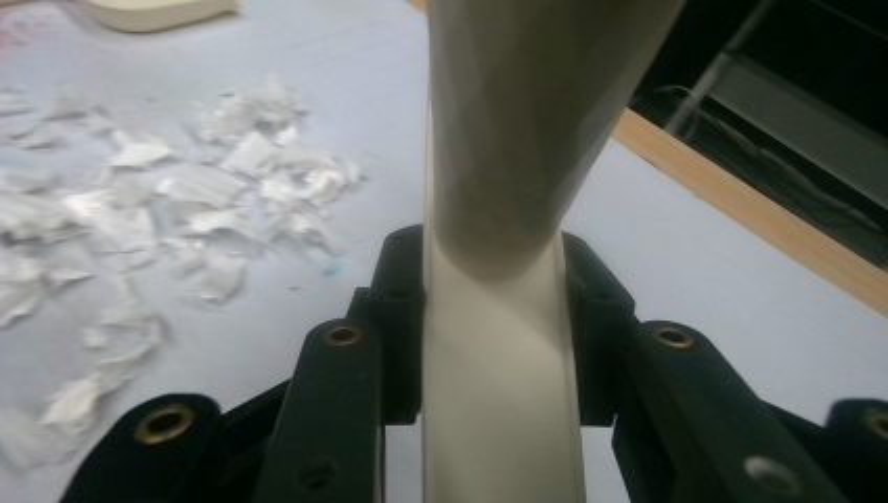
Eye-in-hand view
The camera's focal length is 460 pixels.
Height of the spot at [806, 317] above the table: 0.00 meters.
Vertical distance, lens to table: 0.21 meters.
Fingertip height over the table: 0.13 meters.
